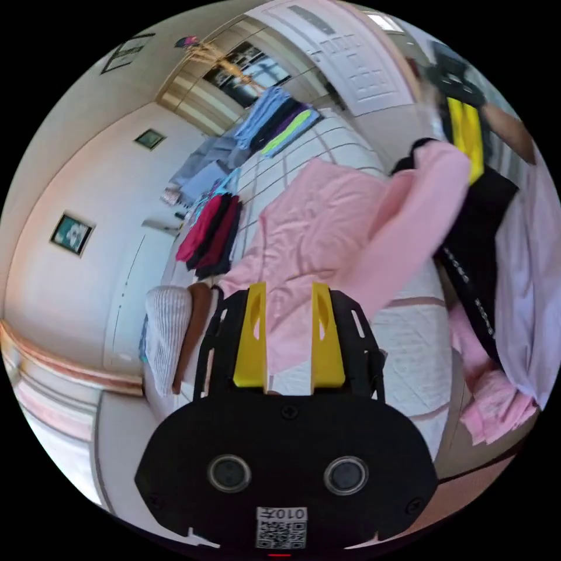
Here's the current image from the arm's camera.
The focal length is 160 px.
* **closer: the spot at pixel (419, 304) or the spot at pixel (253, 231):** the spot at pixel (419, 304)
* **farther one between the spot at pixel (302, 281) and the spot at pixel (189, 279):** the spot at pixel (189, 279)
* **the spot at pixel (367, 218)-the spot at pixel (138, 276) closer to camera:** the spot at pixel (367, 218)
